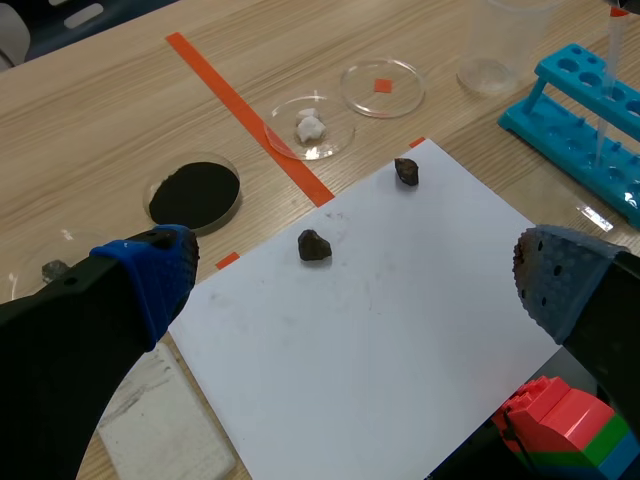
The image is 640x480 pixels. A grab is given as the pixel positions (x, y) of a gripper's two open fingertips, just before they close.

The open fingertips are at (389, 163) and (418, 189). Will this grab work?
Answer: Yes

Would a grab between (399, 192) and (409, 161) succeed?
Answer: Yes

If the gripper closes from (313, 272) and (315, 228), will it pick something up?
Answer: Yes

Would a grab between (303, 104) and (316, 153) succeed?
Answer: Yes

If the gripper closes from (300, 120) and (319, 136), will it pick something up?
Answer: No

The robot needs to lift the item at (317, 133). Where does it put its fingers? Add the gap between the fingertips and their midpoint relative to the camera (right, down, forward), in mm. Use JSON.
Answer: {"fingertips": [[283, 134], [334, 122]], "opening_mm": 53, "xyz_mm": [-14, -120, 396]}

